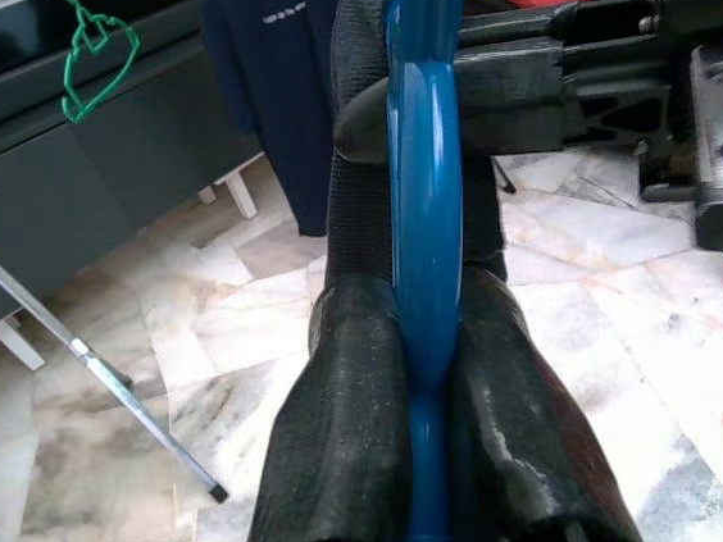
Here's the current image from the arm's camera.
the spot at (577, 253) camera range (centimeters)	120.1
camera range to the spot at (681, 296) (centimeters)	104.4
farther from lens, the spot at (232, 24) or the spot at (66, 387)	spot at (66, 387)
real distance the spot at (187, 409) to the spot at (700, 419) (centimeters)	99.4
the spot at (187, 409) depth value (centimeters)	112.7
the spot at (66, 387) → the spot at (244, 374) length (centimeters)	47.3
